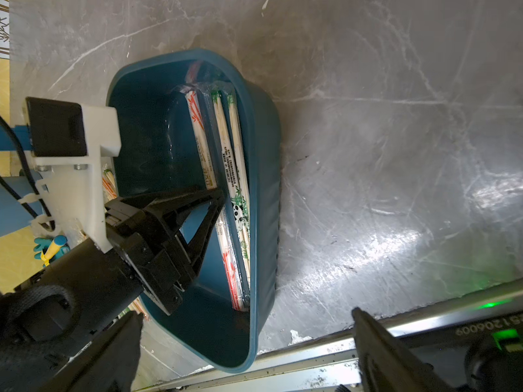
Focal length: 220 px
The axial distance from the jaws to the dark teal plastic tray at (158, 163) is 0.162 m.
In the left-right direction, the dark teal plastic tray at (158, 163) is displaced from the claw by 0.088 m left.
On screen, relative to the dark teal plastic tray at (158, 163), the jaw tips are lower.
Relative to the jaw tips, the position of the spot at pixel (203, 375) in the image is lower.
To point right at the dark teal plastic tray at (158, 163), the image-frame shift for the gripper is up.
